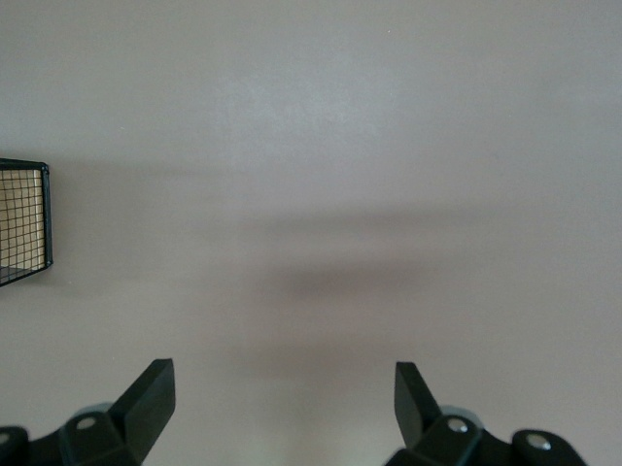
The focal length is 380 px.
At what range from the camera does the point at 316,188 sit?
1.764 feet

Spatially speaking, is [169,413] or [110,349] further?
[110,349]

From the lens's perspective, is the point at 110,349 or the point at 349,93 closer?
the point at 349,93

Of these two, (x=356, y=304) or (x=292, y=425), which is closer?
(x=356, y=304)

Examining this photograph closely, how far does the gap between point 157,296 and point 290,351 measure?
22.2cm

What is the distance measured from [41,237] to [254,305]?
331mm

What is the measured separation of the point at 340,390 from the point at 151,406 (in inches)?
20.47

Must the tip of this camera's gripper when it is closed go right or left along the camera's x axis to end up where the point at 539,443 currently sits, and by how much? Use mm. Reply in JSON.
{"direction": "right", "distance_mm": 68}

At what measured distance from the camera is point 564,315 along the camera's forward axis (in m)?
0.565

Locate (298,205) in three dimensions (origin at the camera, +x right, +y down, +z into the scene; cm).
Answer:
(-2.1, -4.2, 54.3)

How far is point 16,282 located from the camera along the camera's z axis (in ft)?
1.903

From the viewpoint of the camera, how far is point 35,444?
103mm

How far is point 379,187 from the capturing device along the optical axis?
53.5 cm

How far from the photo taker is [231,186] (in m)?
0.541

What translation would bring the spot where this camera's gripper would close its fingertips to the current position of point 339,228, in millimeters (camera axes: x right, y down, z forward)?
(49, -68, 384)

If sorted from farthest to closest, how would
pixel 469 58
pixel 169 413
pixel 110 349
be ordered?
pixel 110 349
pixel 469 58
pixel 169 413

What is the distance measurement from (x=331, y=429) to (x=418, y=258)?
1.042 feet

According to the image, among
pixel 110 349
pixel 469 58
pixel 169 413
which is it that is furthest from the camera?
pixel 110 349

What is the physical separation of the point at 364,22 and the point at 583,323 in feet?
1.786

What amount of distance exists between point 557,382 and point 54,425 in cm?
82.5

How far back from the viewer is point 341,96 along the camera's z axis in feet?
1.680

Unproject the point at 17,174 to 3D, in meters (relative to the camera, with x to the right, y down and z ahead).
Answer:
(-0.405, -0.083, 0.511)

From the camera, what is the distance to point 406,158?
1.725 feet

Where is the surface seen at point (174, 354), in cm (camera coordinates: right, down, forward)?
(-22.1, 19.2, 59.6)

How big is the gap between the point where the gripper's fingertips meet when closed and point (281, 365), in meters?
0.457

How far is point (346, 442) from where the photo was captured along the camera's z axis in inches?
24.38

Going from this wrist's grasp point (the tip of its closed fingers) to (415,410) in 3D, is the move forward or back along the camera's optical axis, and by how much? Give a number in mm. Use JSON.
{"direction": "back", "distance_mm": 46}
